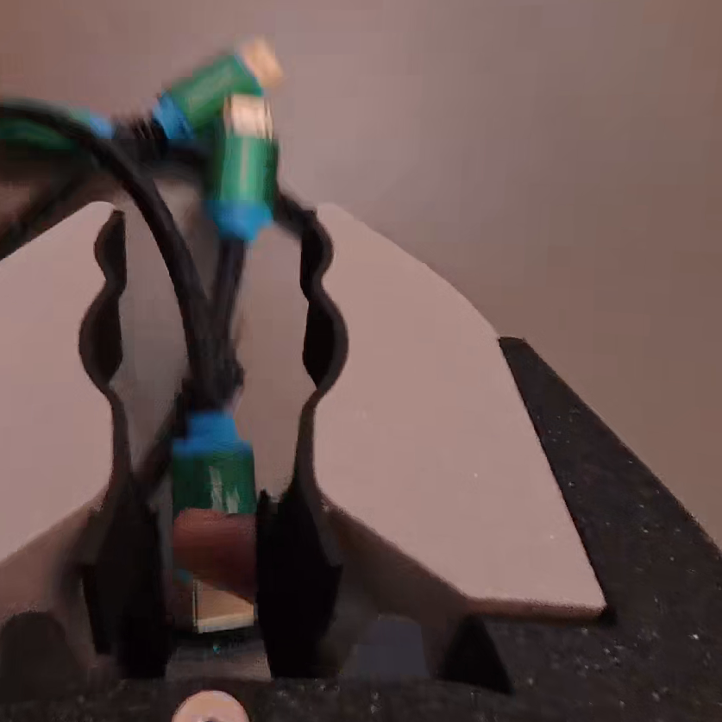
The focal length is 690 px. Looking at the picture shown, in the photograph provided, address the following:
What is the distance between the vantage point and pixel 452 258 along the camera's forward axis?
0.740ft

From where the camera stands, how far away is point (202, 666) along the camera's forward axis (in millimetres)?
173

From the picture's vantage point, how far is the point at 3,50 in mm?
193

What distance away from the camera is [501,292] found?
22.8 cm

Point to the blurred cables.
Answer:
(206, 290)

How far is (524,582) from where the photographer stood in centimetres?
7.3
